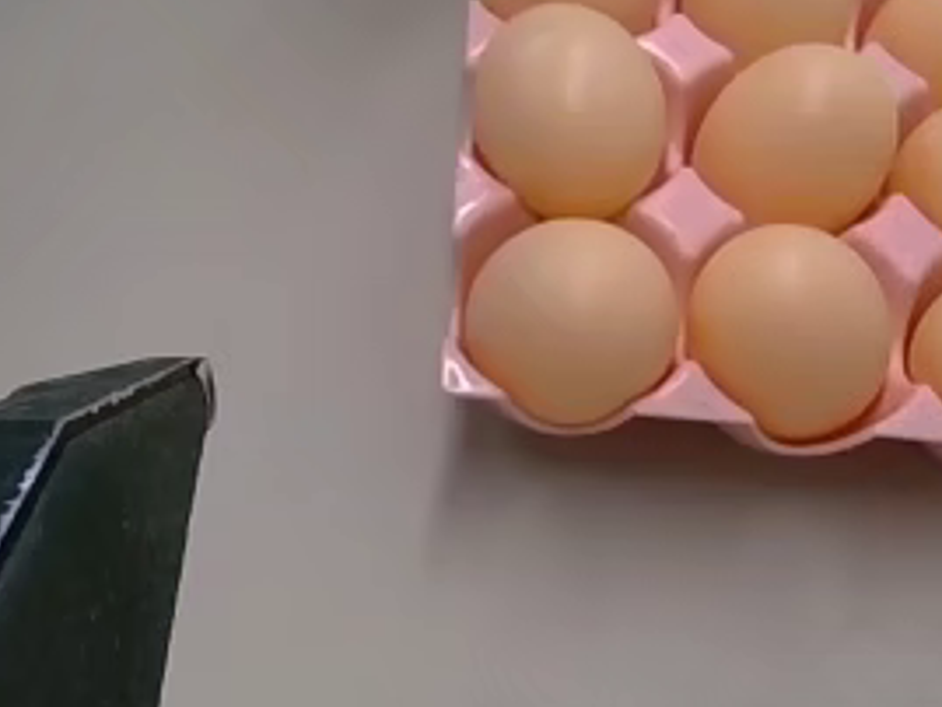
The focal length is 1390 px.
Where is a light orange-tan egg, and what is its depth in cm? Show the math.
Location: (789, 327)
Endpoints: (718, 251), (869, 402)
Size in pixels = sqrt((869 - 718)**2 + (402 - 251)**2) = 214 px
Physical size ~ 4.0 cm
Distance = focal length * physical size / size in pixels = 1390 * 4.0 / 214 = 26.0 cm
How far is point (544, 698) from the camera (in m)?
0.243
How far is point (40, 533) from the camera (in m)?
0.069
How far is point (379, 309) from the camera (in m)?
0.295
